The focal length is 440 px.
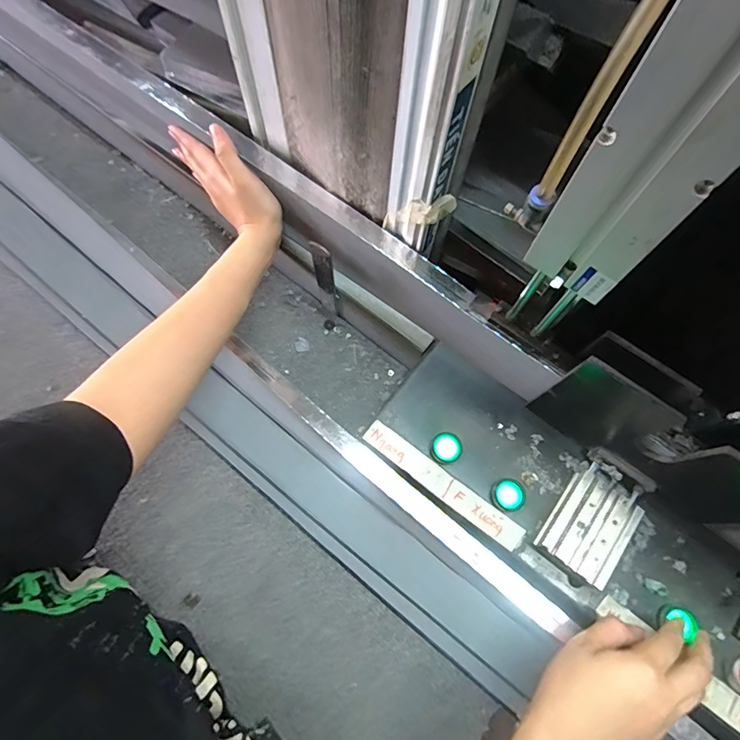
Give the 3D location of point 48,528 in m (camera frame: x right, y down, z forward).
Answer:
(-0.195, 0.096, 0.268)

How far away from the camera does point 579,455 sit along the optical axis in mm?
423

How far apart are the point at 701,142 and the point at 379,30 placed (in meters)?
0.186

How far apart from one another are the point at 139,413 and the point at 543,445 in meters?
0.361

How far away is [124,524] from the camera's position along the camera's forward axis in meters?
0.474

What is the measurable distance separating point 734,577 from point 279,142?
0.579 m

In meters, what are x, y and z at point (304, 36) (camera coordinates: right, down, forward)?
(-0.044, -0.223, 0.296)

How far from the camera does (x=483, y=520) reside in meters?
0.402

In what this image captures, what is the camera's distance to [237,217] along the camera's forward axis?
46.1cm

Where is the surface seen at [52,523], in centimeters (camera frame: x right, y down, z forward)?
(-19.4, 9.4, 27.2)

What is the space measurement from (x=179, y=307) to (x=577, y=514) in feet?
1.307

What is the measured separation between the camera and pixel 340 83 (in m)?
0.304

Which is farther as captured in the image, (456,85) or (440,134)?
(440,134)

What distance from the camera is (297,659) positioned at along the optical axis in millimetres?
438

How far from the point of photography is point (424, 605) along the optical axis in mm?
421

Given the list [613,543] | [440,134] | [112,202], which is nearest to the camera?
[440,134]

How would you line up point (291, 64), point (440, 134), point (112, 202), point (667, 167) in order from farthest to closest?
point (112, 202), point (291, 64), point (440, 134), point (667, 167)

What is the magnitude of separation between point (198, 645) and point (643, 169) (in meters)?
0.521

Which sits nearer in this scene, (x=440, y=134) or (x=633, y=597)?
(x=440, y=134)

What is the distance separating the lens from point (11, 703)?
18.7cm

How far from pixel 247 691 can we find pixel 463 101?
52.7cm

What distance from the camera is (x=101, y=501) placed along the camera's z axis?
0.313m

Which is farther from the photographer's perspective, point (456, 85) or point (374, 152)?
point (374, 152)
